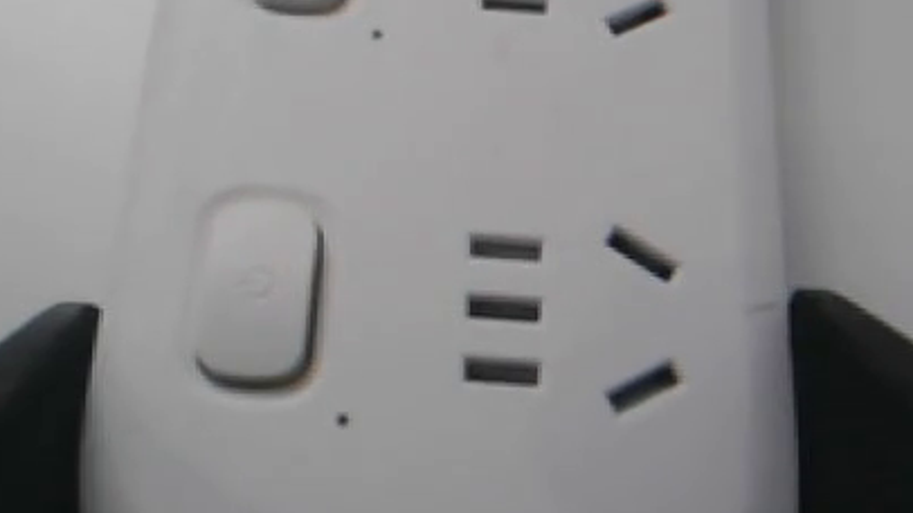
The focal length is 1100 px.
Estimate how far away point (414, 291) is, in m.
0.11
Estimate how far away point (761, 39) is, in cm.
12.7
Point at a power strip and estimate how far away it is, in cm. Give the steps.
Pixel: (441, 374)
Edge pixels: (138, 152), (774, 152)
Span in the image = 774 − 138 = 636 px
Physical span ≈ 6.9 cm
Distance = focal length × physical span ÷ span in the image = 1100 × 6.9 ÷ 636 = 11.9 cm
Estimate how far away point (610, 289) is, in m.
0.11
